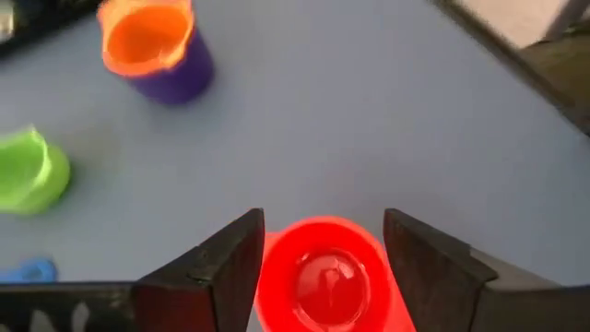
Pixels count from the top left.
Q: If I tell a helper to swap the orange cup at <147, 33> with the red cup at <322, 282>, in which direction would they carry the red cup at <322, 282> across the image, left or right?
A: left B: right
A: A
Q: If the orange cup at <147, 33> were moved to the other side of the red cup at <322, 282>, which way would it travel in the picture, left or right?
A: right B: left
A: A
